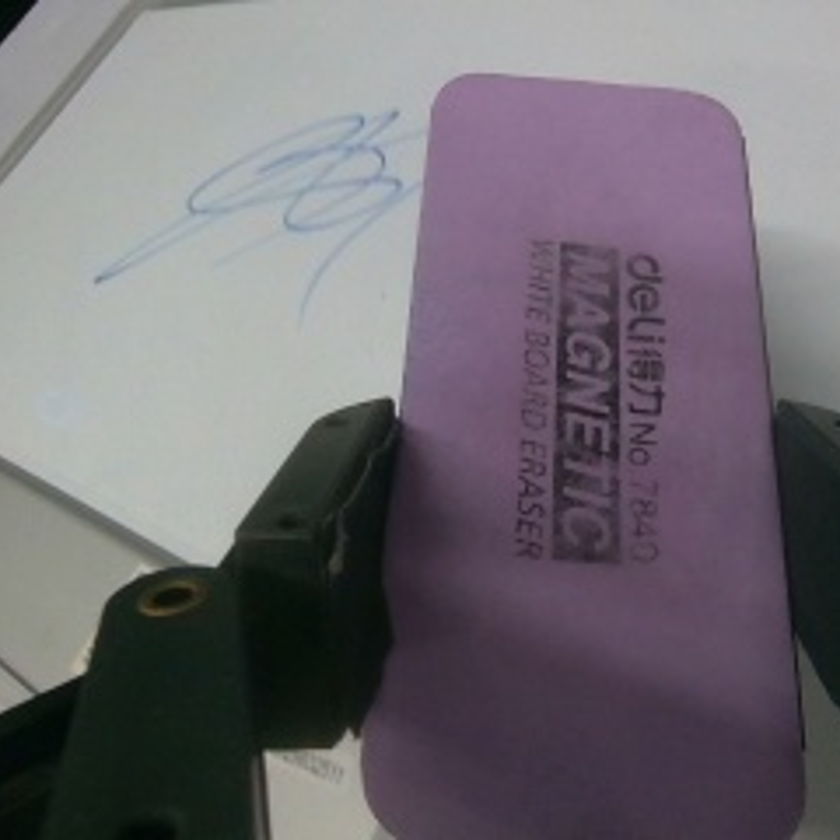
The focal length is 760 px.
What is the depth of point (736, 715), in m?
0.083
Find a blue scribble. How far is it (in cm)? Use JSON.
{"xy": [313, 183], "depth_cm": 26.6}
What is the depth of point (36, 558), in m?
0.223
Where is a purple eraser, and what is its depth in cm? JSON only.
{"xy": [586, 715], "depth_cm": 8.3}
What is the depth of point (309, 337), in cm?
23.0
